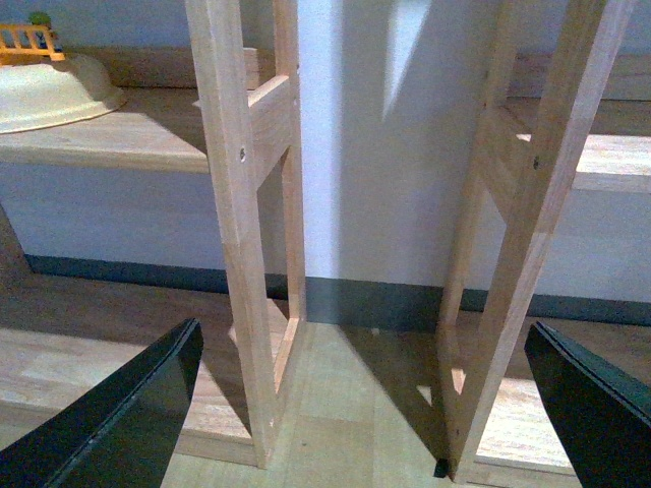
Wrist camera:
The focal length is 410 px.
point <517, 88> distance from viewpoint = 516 mm.
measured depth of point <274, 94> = 433 mm.
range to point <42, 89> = 404 mm.
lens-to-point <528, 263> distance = 365 mm.
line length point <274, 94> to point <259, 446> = 446 mm.
